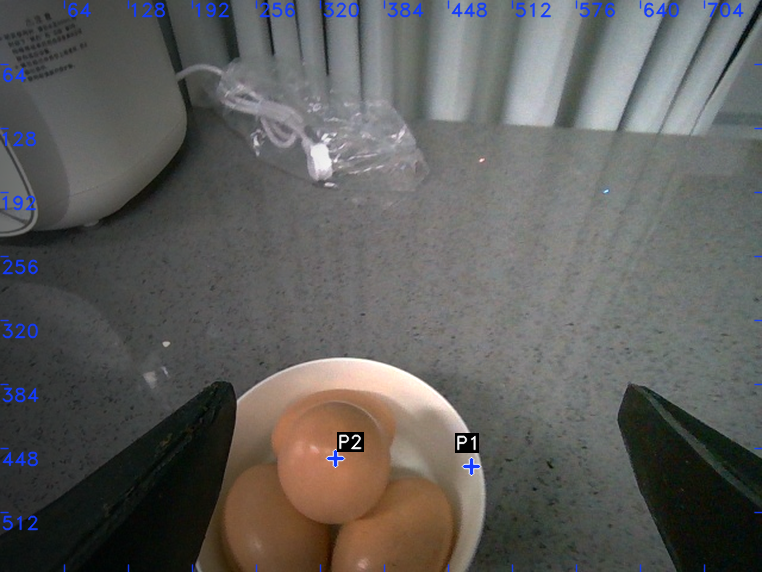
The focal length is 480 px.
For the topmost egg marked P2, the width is 4.1 centimetres.
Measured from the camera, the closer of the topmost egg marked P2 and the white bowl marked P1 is the topmost egg.
